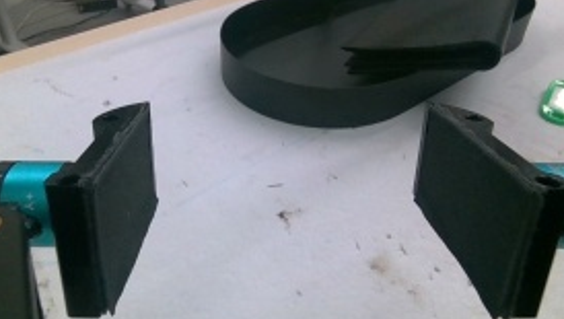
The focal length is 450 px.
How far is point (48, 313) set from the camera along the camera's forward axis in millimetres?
182

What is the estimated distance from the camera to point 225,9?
0.429 metres

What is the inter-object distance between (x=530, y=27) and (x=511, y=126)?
0.559 feet

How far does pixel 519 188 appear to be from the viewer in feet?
0.253

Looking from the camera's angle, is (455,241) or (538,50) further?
(538,50)

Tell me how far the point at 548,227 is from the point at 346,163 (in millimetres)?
186

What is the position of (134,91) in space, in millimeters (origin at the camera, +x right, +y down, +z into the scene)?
(-106, -49, 313)

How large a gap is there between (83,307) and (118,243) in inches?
0.48

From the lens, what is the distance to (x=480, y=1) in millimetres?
351

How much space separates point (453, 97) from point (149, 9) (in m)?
1.778

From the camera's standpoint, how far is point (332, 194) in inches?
9.53

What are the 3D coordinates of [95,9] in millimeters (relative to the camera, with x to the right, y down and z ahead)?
(-866, -697, 1969)

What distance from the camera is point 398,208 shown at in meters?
0.236

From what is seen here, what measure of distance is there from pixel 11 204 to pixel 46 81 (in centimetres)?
28.2

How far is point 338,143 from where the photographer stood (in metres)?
0.275

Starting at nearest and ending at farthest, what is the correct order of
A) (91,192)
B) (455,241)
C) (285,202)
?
(91,192), (455,241), (285,202)

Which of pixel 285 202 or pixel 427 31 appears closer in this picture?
pixel 285 202

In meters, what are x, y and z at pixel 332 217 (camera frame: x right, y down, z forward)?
(0.025, 0.029, 0.230)

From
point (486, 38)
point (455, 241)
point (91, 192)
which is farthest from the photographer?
point (486, 38)

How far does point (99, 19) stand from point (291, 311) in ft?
6.557

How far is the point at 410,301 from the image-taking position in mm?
196

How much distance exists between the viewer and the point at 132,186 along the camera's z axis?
0.295 feet
